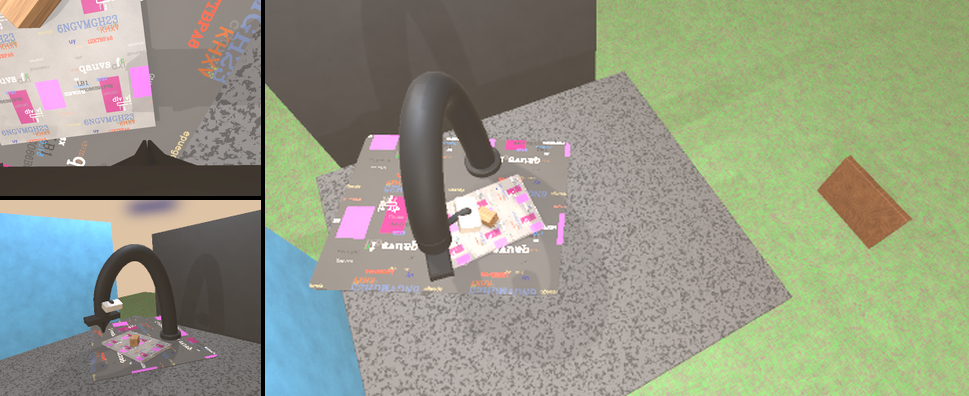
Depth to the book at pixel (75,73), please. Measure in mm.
Depth: 162 millimetres.
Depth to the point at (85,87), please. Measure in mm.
Depth: 166 millimetres.
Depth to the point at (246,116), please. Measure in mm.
Depth: 186 millimetres.
